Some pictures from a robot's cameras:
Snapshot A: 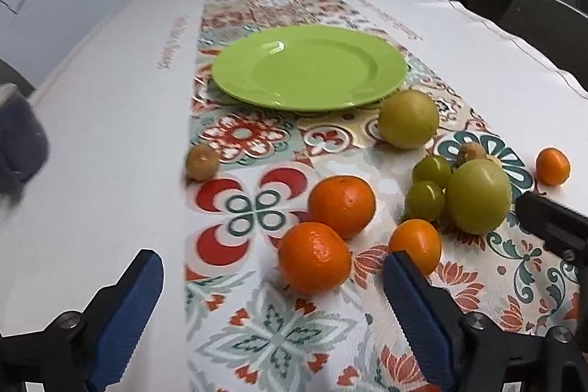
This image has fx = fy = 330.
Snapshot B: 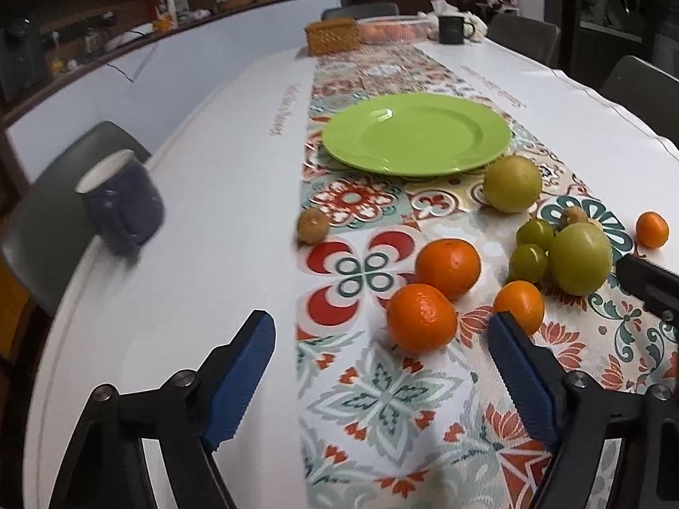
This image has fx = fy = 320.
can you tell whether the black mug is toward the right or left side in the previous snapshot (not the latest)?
left
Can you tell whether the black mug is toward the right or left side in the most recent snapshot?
left
